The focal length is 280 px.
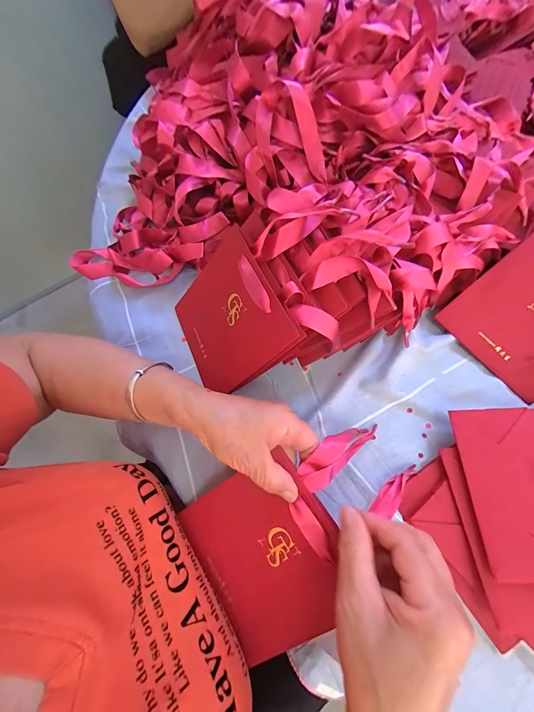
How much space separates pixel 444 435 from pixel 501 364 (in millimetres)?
112

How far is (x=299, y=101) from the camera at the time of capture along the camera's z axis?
1.035 feet

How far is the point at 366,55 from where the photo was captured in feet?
1.141

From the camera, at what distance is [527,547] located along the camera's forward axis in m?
0.229

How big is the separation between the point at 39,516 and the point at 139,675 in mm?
119

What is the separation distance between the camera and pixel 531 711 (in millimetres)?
219

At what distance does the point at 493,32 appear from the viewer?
0.523m

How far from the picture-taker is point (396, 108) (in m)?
0.322

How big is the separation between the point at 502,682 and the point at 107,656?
0.306 m

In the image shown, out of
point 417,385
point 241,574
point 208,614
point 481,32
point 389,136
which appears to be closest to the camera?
point 208,614

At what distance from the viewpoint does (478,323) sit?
1.060 feet

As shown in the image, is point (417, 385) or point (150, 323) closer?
point (417, 385)

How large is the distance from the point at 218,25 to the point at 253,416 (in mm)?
556

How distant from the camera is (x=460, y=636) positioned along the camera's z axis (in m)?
0.147

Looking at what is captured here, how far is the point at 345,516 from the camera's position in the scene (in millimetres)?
202

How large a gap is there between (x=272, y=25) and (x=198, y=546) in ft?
1.957

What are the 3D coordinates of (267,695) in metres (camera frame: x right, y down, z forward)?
(0.001, 0.410, 0.333)

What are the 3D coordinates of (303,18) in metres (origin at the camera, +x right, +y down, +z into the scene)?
(0.045, -0.414, 0.339)

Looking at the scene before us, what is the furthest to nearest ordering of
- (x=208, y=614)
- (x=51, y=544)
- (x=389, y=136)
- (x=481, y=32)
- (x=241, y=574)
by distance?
(x=481, y=32), (x=389, y=136), (x=241, y=574), (x=208, y=614), (x=51, y=544)

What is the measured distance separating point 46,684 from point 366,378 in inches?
12.62

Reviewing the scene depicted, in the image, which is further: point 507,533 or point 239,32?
point 239,32

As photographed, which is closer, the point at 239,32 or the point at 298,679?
the point at 298,679

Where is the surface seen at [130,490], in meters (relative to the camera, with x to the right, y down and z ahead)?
(-0.112, 0.111, 0.227)
